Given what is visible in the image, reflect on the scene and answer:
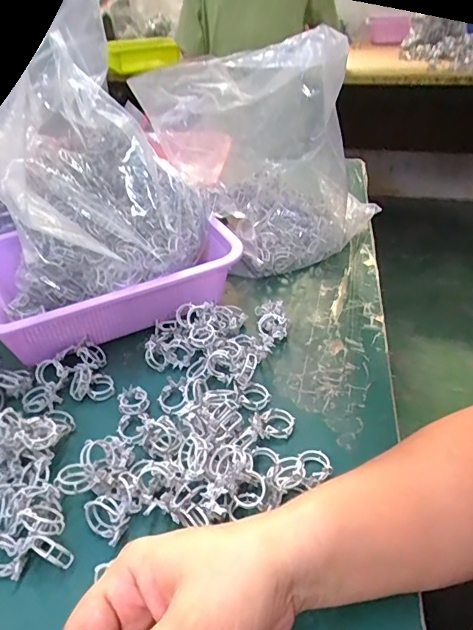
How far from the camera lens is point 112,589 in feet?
0.68

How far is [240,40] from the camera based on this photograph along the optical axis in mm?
1128

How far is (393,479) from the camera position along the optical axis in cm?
27.2

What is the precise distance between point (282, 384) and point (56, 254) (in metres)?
0.24

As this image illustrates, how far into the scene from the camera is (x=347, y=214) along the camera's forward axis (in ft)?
2.02

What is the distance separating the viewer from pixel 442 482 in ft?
0.89

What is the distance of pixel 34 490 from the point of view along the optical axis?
31.7cm

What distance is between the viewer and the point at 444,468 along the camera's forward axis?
0.28 metres

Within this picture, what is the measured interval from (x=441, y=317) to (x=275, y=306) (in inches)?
51.07

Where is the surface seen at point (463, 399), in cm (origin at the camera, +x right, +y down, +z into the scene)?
(64.5, 24.1, 132.7)

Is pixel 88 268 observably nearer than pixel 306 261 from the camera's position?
Yes

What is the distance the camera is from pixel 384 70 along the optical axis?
1.31 m

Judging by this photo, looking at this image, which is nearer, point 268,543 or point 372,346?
point 268,543

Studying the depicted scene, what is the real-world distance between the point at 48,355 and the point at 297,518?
0.30 meters

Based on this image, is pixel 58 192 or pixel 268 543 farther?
pixel 58 192

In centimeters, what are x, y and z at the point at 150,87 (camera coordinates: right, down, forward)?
(-9.5, -25.3, 51.9)

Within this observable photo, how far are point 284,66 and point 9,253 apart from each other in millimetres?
352

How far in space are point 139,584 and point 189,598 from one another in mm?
29

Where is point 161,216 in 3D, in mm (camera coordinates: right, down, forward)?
(-72, -96, 452)

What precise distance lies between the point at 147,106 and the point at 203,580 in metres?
0.50

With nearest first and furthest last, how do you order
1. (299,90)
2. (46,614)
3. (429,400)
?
(46,614), (299,90), (429,400)

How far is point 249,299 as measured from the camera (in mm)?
526

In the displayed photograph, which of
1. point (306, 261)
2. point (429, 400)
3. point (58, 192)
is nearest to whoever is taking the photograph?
point (58, 192)
